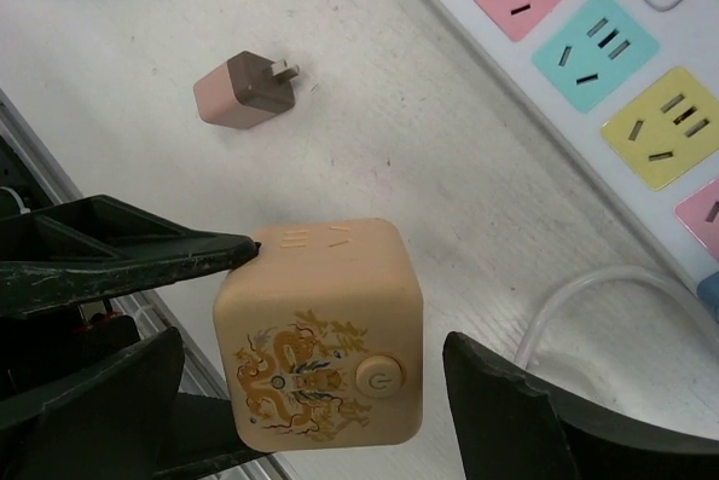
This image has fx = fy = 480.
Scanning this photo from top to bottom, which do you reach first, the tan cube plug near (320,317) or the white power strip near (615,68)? The white power strip.
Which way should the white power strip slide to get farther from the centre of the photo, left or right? Right.
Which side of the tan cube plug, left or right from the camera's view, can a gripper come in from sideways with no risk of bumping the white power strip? Left.
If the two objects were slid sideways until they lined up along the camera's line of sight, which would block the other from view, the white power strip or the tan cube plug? The tan cube plug.
